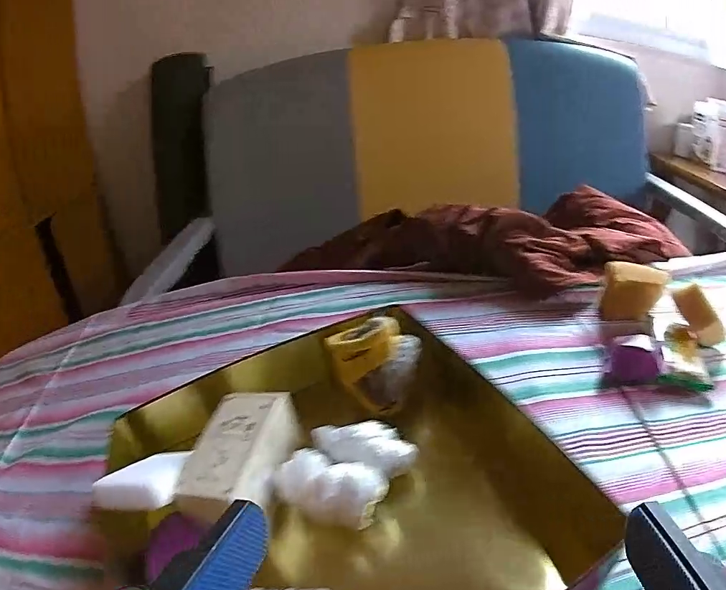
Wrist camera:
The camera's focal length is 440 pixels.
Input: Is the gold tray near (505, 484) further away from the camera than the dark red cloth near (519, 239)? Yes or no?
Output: no
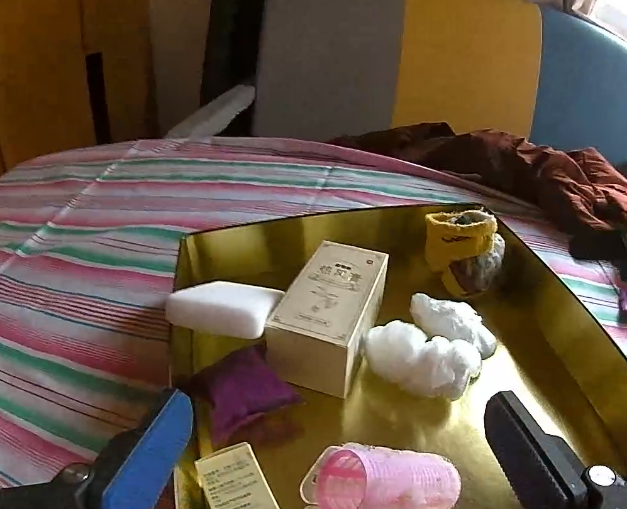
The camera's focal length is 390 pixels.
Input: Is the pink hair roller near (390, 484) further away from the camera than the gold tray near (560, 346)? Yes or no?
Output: no
